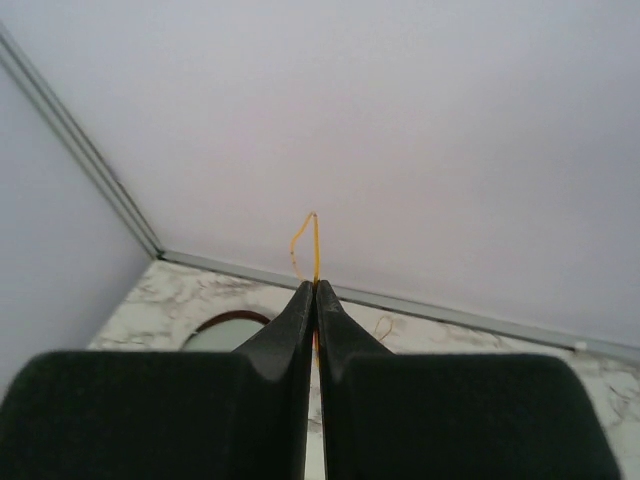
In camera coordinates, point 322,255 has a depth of 754 millimeters.
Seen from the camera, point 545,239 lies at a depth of 531 millimeters.
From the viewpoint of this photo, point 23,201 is 713 millimeters away.
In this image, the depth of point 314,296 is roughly 126 millimeters.
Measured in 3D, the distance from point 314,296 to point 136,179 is 789 millimeters.
